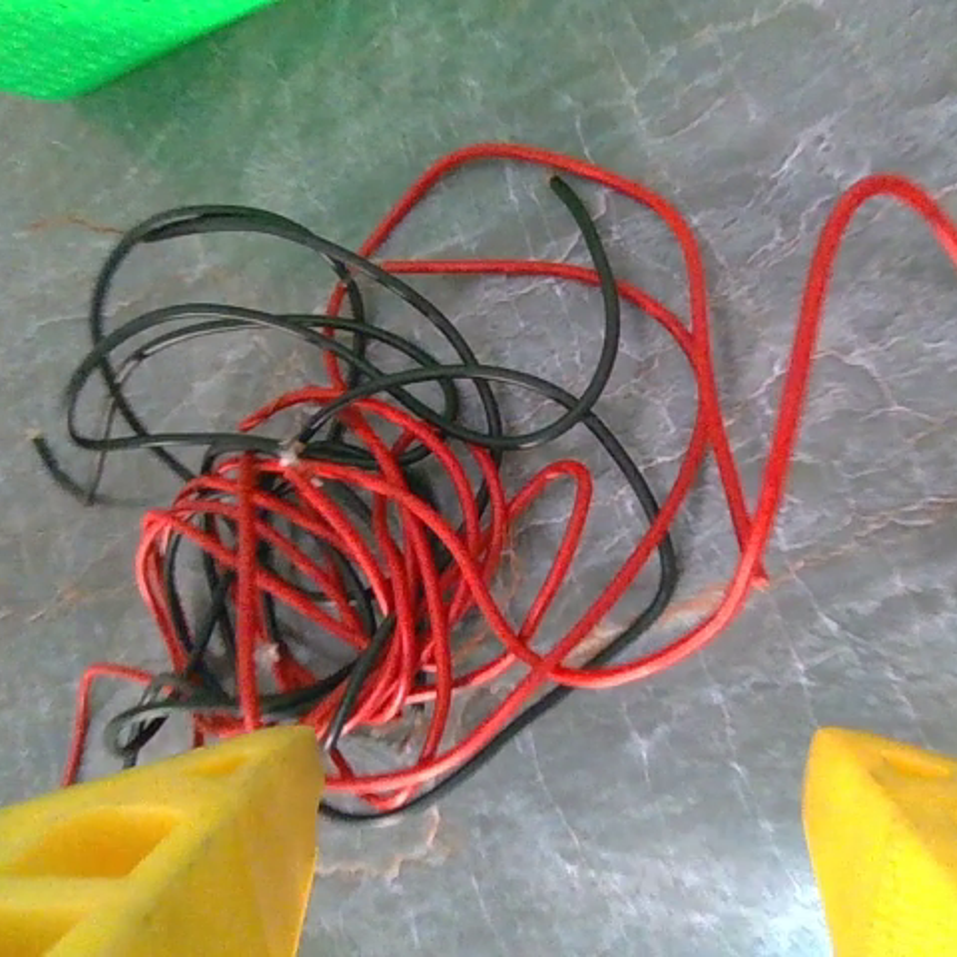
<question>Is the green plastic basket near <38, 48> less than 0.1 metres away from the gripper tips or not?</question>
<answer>no</answer>
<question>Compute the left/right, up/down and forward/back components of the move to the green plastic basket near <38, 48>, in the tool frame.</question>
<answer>left 0.158 metres, up 0.085 metres and forward 0.197 metres</answer>
